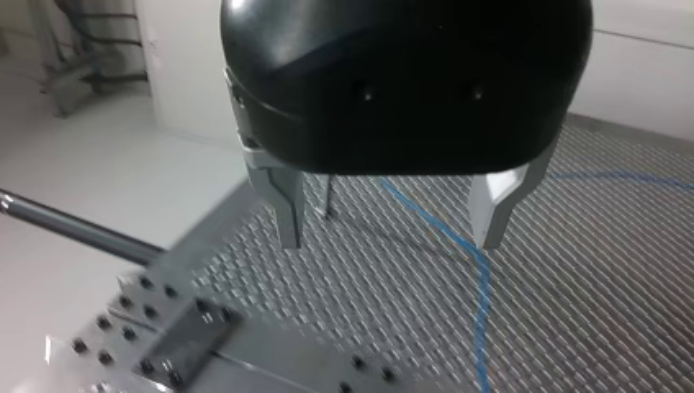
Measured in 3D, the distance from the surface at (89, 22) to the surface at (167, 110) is 0.51 meters.
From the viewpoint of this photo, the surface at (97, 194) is 1.69 meters away.
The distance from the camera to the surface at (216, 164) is 1.87 meters.
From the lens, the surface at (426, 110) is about 0.08 meters away.
